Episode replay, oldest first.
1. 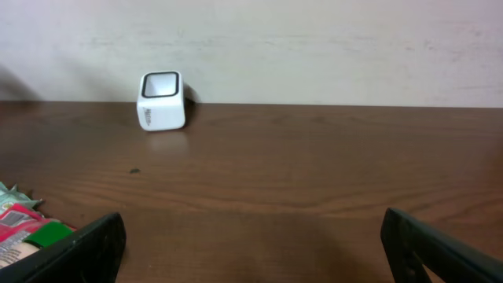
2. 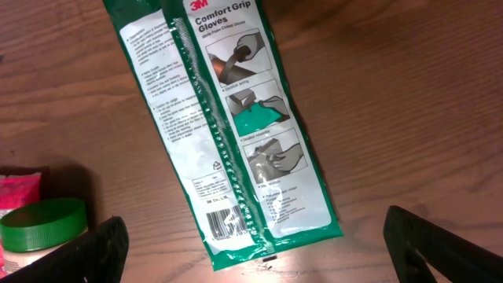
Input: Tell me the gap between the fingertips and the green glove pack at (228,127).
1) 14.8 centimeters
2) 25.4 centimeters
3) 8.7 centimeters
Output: 1)
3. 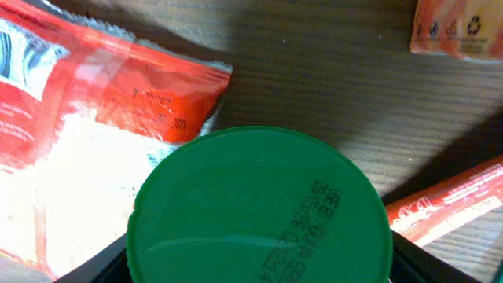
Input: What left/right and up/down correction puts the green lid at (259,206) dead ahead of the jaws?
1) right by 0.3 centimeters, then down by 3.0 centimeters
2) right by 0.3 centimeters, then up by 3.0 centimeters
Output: 2)
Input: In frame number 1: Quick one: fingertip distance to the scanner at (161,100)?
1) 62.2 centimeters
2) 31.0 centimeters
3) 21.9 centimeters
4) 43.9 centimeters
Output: 4)
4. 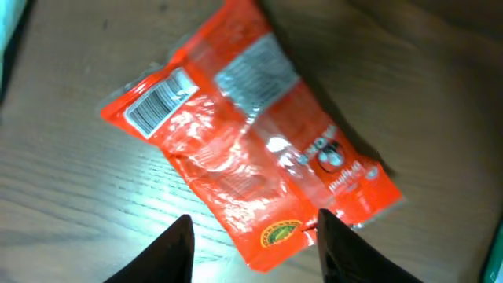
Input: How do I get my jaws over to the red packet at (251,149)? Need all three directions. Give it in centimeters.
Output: Right by 0.1 centimeters, then up by 0.5 centimeters, then forward by 5.9 centimeters.
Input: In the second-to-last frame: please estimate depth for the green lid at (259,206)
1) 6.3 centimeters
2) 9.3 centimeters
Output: 1)
